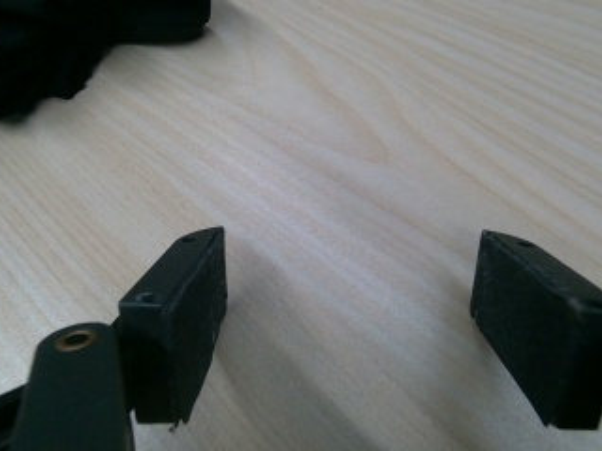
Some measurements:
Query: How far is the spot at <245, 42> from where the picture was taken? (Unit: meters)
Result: roughly 0.159 meters
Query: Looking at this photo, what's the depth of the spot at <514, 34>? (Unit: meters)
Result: roughly 0.159 meters
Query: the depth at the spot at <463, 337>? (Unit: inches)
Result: roughly 4.1 inches
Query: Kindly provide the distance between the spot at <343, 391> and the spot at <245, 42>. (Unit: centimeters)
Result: roughly 13.1 centimeters
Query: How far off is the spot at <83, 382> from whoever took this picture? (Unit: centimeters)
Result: roughly 5.4 centimeters
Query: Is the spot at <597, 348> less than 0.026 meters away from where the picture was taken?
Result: no
